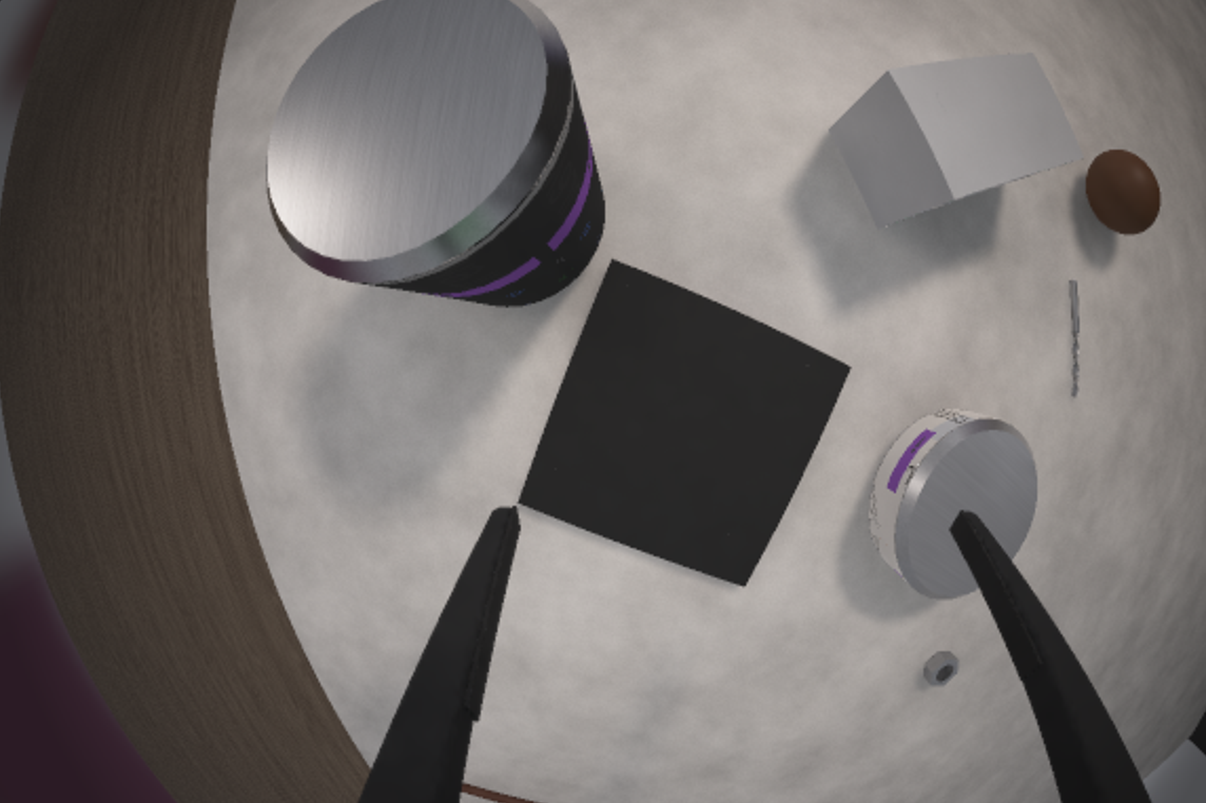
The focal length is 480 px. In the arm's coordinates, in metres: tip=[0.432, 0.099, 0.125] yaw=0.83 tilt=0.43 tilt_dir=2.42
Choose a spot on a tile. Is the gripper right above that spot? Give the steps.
Tile: at (682, 426)
Spot straight below the gripper: (697, 423)
Offset right in the image ≈ -0.006 m
Offset up in the image ≈ -0.001 m
Image right, in the arm's axes = (cos(yaw), sin(yaw)) = (cos(0.83), sin(0.83)) = (0.675, 0.738)
Image up, in the arm's axes = (-sin(yaw), cos(yaw)) = (-0.738, 0.675)
Move = offset right · image right + offset up · image up = -0.006 · (0.675, 0.738) + (-0.001) · (-0.738, 0.675) = (-0.003, -0.005) m
New position = tip + move = (0.432, 0.099) + (-0.003, -0.005) = (0.429, 0.094) m
Length of the move = √((-0.003)² + (-0.005)²) = 0.006 m
Lined up (within 0.02 m)? 0.006 < 0.02, so yes
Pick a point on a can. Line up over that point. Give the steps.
Can: at (439, 150)
Spot straight below the gripper: (697, 423)
Offset right in the image ≈ -0.063 m
Offset up in the image ≈ 0.069 m
Image right, in the arm's axes = (cos(yaw), sin(yaw)) = (cos(0.83), sin(0.83)) = (0.675, 0.738)
Image up, in the arm's axes = (-sin(yaw), cos(yaw)) = (-0.738, 0.675)
Move = offset right · image right + offset up · image up = -0.063 · (0.675, 0.738) + 0.069 · (-0.738, 0.675) = (-0.093, 0.000) m
New position = tip + move = (0.432, 0.099) + (-0.093, 0.000) = (0.339, 0.099) m
Length of the move = √((-0.093)² + 0.000²) = 0.093 m
Lined up to begin with (within 0.02 m)? 0.093 ≥ 0.02, so no
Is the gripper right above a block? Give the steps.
Block: at (951, 133)
Spot straight below the gripper: (697, 423)
Offset right in the image ≈ 0.079 m
Offset up in the image ≈ 0.114 m
Image right, in the arm's axes = (cos(yaw), sin(yaw)) = (cos(0.83), sin(0.83)) = (0.675, 0.738)
Image up, in the arm's axes = (-sin(yaw), cos(yaw)) = (-0.738, 0.675)
Move = offset right · image right + offset up · image up = 0.079 · (0.675, 0.738) + 0.114 · (-0.738, 0.675) = (-0.031, 0.135) m
New position = tip + move = (0.432, 0.099) + (-0.031, 0.135) = (0.401, 0.234) m
Length of the move = √((-0.031)² + 0.135²) = 0.139 m
Lined up (within 0.02 m)? 0.139 ≥ 0.02, so no
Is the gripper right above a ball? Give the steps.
Ball: at (1114, 194)
Spot straight below the gripper: (697, 423)
Offset right in the image ≈ 0.221 m
Offset up in the image ≈ 0.138 m
Image right, in the arm's axes = (cos(yaw), sin(yaw)) = (cos(0.83), sin(0.83)) = (0.675, 0.738)
Image up, in the arm's axes = (-sin(yaw), cos(yaw)) = (-0.738, 0.675)
Move = offset right · image right + offset up · image up = 0.221 · (0.675, 0.738) + 0.138 · (-0.738, 0.675) = (0.047, 0.256) m
New position = tip + move = (0.432, 0.099) + (0.047, 0.256) = (0.479, 0.355) m
Length of the move = √(0.047² + 0.256²) = 0.260 m
Lined up (within 0.02 m)? 0.260 ≥ 0.02, so no
